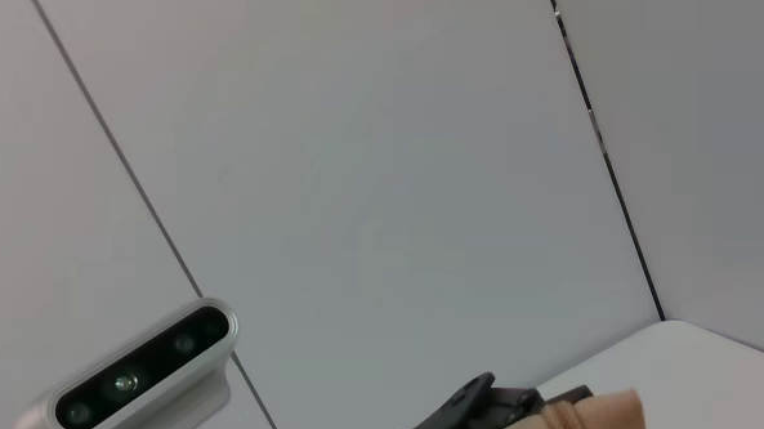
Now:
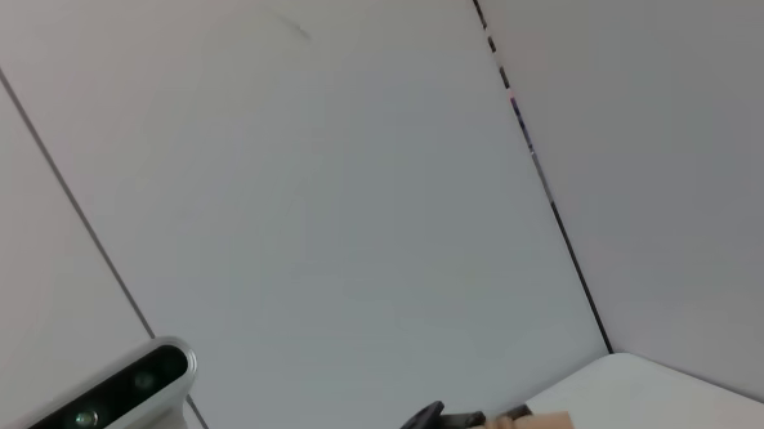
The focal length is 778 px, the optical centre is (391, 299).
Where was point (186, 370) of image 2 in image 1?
[227, 332]
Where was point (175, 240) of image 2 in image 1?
[218, 199]
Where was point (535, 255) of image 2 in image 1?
[586, 217]
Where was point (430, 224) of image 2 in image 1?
[478, 184]
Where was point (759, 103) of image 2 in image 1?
out of view
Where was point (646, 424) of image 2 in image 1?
[700, 394]
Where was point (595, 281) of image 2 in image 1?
[649, 245]
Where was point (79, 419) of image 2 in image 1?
[118, 383]
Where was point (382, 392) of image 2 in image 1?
[425, 356]
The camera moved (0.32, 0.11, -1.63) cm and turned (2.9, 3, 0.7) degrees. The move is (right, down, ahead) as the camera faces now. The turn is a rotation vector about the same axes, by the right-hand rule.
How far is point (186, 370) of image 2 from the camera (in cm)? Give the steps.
Match in image 1: (227, 332)
Lens distortion: small
With the camera's turn undone = (227, 332) rotated by (-2.9, -3, -0.7) degrees = (184, 375)
Disparity in y = 375 - 370 = 5 px, too small to triangulate
Depth by eye ≈ 34.8 cm
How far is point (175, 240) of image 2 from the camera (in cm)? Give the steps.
Match in image 1: (218, 199)
Lens distortion: small
With the camera's turn undone = (218, 199) rotated by (-2.9, -3, -0.7) degrees = (175, 240)
Disparity in x = 175 - 175 = 0 px, too small to triangulate
Depth by eye ≈ 69.3 cm
